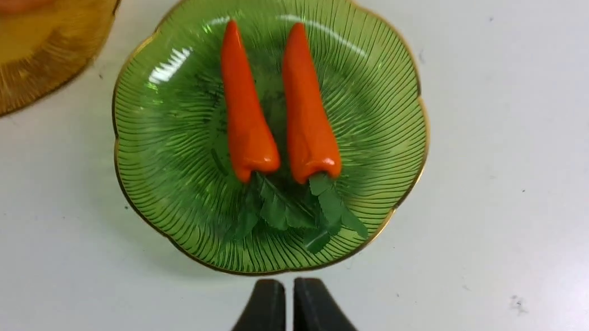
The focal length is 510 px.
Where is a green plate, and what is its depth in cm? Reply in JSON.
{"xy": [183, 189], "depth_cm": 42.6}
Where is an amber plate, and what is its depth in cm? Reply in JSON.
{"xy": [10, 57], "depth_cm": 47.1}
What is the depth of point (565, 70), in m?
0.448
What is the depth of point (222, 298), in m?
0.414
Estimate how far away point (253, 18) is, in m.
0.441
